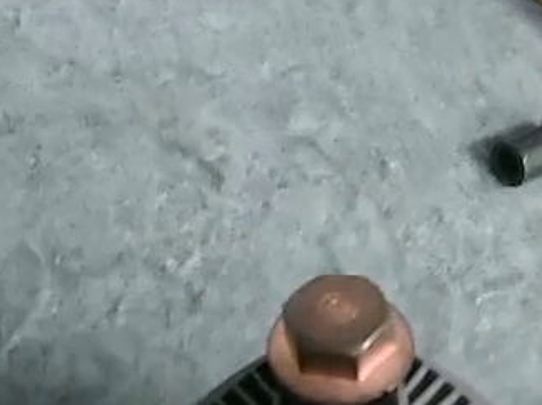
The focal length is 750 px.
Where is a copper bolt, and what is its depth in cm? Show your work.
Location: (341, 344)
Edge pixels: (295, 293), (381, 395)
Size in the image = √((381 − 295)² + (395 − 293)²) = 133 px
True size ≈ 2.1 cm
Depth = focal length × true size ÷ size in the image = 750 × 2.1 ÷ 133 = 11.8 cm
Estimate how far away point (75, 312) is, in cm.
20.6
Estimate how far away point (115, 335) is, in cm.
20.8
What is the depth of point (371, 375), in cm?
11.2
